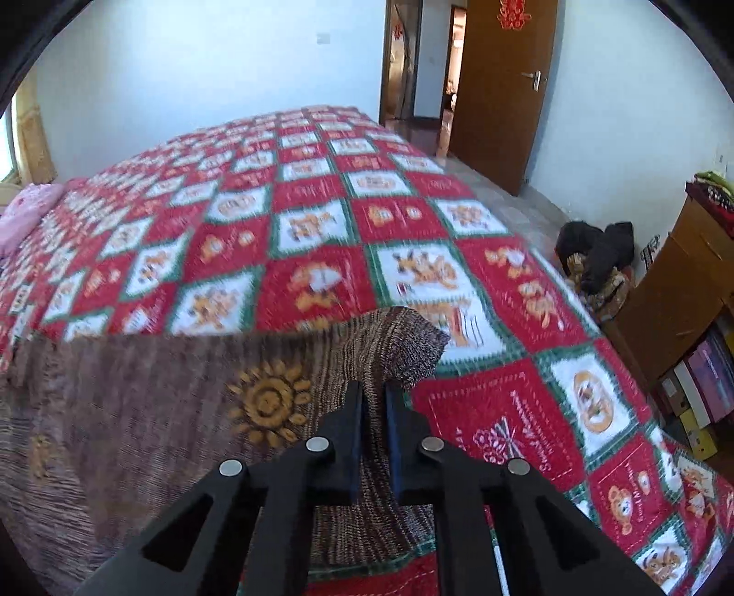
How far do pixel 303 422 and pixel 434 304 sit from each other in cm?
13.3

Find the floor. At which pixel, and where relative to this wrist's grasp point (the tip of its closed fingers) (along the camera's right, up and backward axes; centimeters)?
(536,215), offset (118.3, 74.6, -152.5)

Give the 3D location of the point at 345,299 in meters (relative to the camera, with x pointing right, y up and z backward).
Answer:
(-0.019, 0.013, -0.221)

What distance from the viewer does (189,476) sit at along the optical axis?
0.401ft

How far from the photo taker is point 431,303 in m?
0.22

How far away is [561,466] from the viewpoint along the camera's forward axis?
13.4 centimetres

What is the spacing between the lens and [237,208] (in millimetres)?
322

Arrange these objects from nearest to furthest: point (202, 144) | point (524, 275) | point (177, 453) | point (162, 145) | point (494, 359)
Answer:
point (177, 453) → point (494, 359) → point (524, 275) → point (202, 144) → point (162, 145)

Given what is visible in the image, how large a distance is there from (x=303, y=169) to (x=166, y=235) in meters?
0.24

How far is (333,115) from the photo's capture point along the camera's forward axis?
2.322 feet

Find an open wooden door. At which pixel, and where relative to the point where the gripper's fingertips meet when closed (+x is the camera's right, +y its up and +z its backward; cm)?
(500, 92), offset (96.8, 169.0, -129.3)

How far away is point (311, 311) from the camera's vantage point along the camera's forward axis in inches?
8.36

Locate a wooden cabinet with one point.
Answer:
(679, 284)

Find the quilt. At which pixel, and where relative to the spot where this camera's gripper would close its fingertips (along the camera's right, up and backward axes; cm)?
[321, 229], offset (-5.1, 12.7, -15.5)

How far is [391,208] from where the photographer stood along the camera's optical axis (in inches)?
12.58

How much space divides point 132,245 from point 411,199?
386 millimetres

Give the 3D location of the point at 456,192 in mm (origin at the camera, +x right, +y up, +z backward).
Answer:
(127, 180, -370)

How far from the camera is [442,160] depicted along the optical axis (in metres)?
2.30

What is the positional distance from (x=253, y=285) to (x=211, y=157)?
0.51m

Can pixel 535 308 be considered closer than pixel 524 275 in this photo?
Yes

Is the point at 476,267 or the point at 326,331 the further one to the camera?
the point at 476,267
